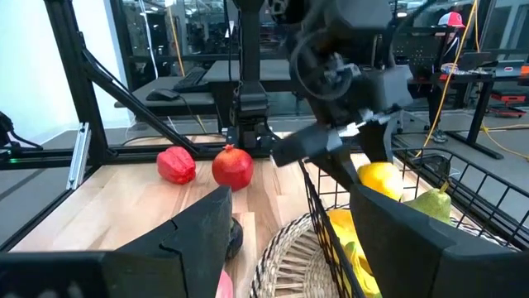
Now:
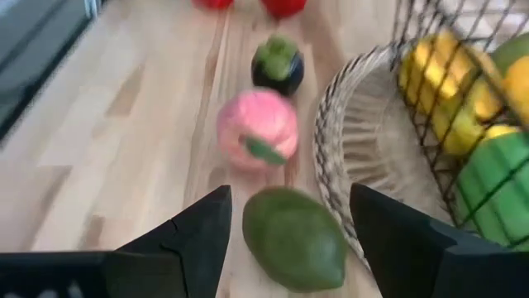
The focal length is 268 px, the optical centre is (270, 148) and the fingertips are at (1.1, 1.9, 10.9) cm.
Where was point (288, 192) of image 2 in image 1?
out of view
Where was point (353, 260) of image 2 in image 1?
out of view
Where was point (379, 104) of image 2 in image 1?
[307, 263]
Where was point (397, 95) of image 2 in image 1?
[321, 255]
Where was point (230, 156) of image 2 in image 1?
out of view
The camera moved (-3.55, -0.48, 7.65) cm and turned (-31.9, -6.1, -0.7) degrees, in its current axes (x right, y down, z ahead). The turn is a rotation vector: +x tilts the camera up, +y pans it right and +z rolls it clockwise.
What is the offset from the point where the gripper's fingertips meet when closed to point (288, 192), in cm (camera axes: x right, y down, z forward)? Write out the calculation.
In image 1: out of view, so can't triangulate
Depth ≈ 19.9 cm
Right of the camera = (x - centre x) * depth / focal length = (288 - 270) * 19.9 / 268 = 1.3 cm
Down from the camera = (y - centre y) * depth / focal length = (192 - 148) * 19.9 / 268 = 3.3 cm
Offset = (right, down, depth) - fingertips = (1.3, 3.3, 19.9) - (1.1, 1.9, 10.9) = (0.2, 1.4, 9.0) cm
Between the fingers? no
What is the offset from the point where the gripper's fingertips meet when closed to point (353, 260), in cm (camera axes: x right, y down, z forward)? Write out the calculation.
In image 1: out of view, so can't triangulate
Depth ≈ 21.0 cm
Right of the camera = (x - centre x) * depth / focal length = (353 - 270) * 21.0 / 268 = 6.5 cm
Down from the camera = (y - centre y) * depth / focal length = (260 - 148) * 21.0 / 268 = 8.8 cm
Offset = (right, down, depth) - fingertips = (6.5, 8.8, 21.0) - (1.1, 1.9, 10.9) = (5.4, 6.9, 10.1) cm
Between the fingers? no
